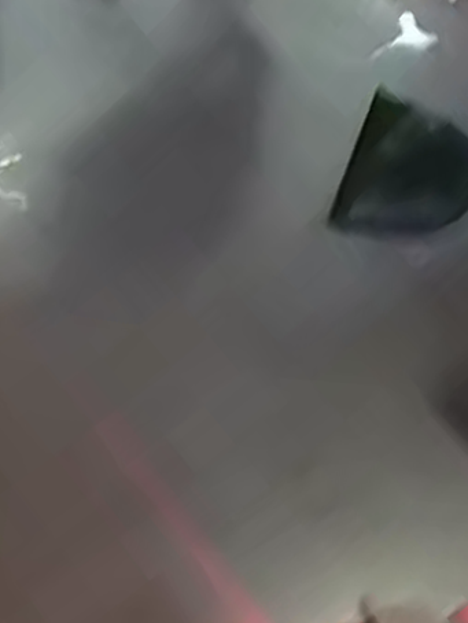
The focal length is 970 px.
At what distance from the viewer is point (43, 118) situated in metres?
0.697

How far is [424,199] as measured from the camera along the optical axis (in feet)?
1.501

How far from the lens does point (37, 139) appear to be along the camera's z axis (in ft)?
2.323

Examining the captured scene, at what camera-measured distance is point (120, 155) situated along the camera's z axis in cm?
74.0

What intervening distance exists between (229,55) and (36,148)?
157 millimetres

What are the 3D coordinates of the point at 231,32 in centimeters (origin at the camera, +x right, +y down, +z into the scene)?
(-0.2, -19.9, 69.2)

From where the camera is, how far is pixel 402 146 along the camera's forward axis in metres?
0.464

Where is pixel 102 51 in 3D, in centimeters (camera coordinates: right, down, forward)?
(-9.2, -18.1, 67.2)

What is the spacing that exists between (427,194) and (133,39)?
0.299m

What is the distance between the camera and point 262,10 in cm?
68.2

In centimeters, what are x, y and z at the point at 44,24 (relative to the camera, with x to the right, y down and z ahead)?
(-12.5, -18.9, 63.6)

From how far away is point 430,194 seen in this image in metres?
0.462

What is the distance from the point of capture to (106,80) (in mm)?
693

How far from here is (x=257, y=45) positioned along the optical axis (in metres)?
0.701
